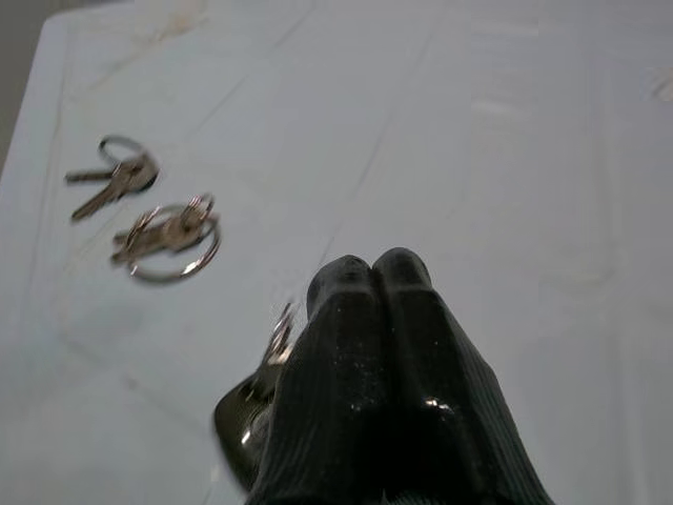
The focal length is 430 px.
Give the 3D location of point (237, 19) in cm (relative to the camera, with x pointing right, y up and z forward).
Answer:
(-8.2, 19.5, 35.3)

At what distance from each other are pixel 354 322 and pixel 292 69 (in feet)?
0.86

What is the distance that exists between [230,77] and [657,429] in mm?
291

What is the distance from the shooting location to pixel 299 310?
0.538ft

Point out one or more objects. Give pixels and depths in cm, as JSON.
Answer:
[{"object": "black-headed key", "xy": [244, 416], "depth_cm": 13.5}]

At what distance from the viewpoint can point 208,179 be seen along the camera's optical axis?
219 mm

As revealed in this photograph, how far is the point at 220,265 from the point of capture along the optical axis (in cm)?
18.1

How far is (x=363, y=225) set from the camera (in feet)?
0.63

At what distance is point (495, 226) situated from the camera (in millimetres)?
186

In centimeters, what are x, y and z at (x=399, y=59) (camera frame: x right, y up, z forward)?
(4.4, 13.1, 28.8)

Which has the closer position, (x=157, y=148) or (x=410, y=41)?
(x=157, y=148)

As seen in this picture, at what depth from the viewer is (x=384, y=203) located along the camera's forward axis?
199mm

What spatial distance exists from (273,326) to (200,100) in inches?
7.09

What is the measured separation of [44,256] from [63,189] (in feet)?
0.15

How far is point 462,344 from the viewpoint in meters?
0.07

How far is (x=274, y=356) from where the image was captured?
15.1cm

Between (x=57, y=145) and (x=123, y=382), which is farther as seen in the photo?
(x=57, y=145)

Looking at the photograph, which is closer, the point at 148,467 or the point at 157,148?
the point at 148,467
